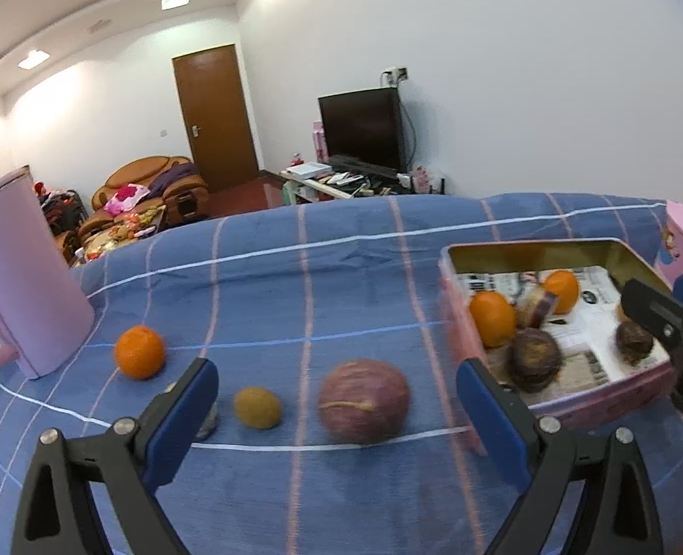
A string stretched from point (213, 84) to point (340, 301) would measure 4.29 m.
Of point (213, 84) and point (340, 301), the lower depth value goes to point (340, 301).
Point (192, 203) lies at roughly 2.80 m from the camera.
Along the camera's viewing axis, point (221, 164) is 3.76 m out.
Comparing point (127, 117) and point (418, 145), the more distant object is point (127, 117).
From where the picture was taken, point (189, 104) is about 3.18 m away.
